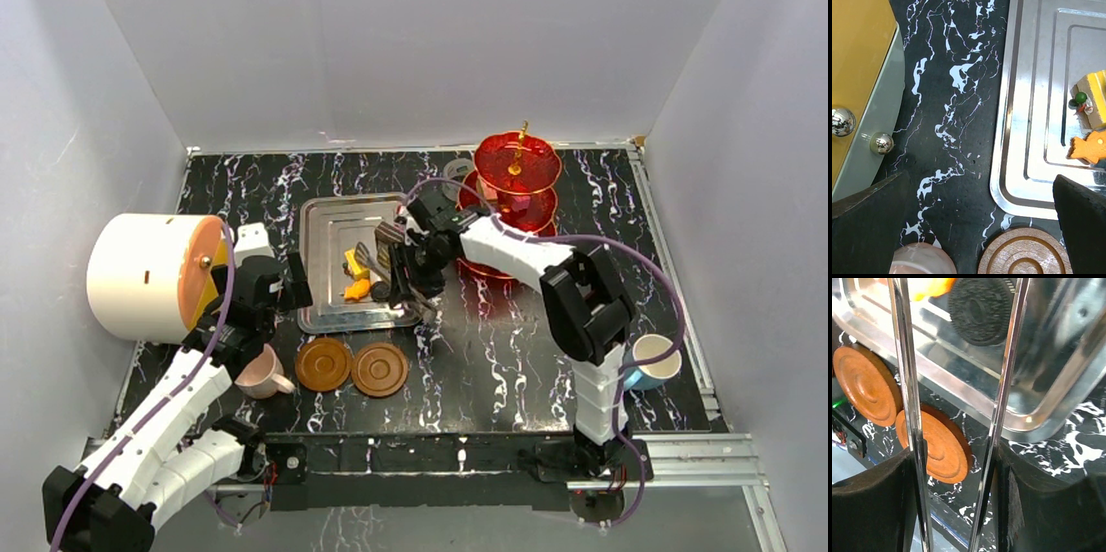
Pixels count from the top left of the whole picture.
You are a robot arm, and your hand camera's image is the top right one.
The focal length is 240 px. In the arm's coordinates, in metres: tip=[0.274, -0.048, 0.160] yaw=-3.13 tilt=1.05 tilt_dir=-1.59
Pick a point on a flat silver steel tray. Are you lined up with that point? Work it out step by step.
Flat silver steel tray: at (1037, 92)
Going straight down, the gripper lands at: (976, 187)
Error right in the image ≈ 0.077 m
Error up in the image ≈ 0.121 m
Image right, in the arm's axes = (cos(yaw), sin(yaw)) = (cos(-3.13), sin(-3.13)) = (-1.000, -0.012)
Image up, in the arm's axes = (-sin(yaw), cos(yaw)) = (0.012, -1.000)
Move = error right × image right + error up × image up = 0.077 × (-1.000, -0.012) + 0.121 × (0.012, -1.000) = (-0.076, -0.122) m
Target = tip + move = (0.274, -0.048) + (-0.076, -0.122) = (0.198, -0.170) m
Distance to move = √((-0.076)² + (-0.122)²) = 0.144 m
Lined up (within 0.02 m)? 0.144 ≥ 0.02, so no
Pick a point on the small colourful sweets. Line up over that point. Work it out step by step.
Small colourful sweets: at (1094, 147)
Going straight down, the gripper lands at: (976, 187)
Error right in the image ≈ 0.142 m
Error up in the image ≈ 0.048 m
Image right, in the arm's axes = (cos(yaw), sin(yaw)) = (cos(-3.13), sin(-3.13)) = (-1.000, -0.012)
Image up, in the arm's axes = (-sin(yaw), cos(yaw)) = (0.012, -1.000)
Move = error right × image right + error up × image up = 0.142 × (-1.000, -0.012) + 0.048 × (0.012, -1.000) = (-0.141, -0.050) m
Target = tip + move = (0.274, -0.048) + (-0.141, -0.050) = (0.133, -0.098) m
Distance to move = √((-0.141)² + (-0.050)²) = 0.150 m
Lined up before moving (within 0.02 m)? 0.150 ≥ 0.02, so no
